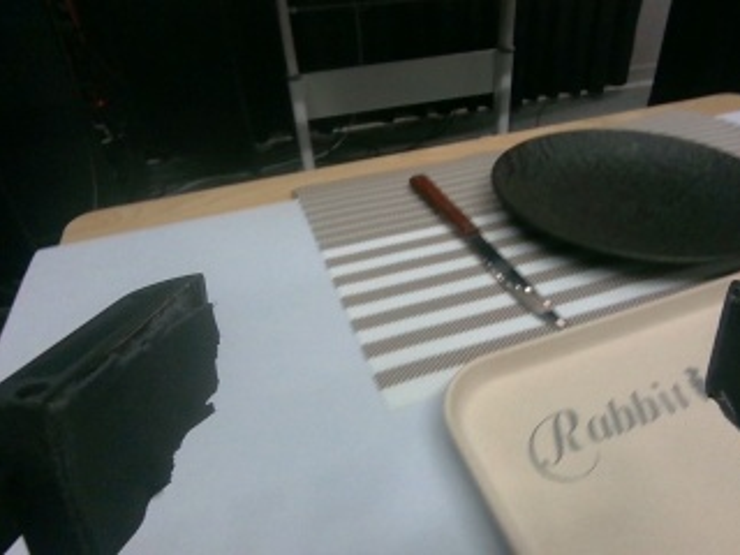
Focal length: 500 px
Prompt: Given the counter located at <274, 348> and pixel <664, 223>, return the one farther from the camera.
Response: Pixel <664, 223>.

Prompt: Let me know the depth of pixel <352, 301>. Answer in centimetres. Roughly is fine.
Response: 31 centimetres.

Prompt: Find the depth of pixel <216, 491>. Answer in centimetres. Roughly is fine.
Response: 22 centimetres.

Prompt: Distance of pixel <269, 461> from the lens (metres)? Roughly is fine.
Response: 0.22 metres.

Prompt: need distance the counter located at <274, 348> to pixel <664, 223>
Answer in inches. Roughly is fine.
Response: 11 inches.

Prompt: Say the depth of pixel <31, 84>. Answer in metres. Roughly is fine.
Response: 1.19 metres.

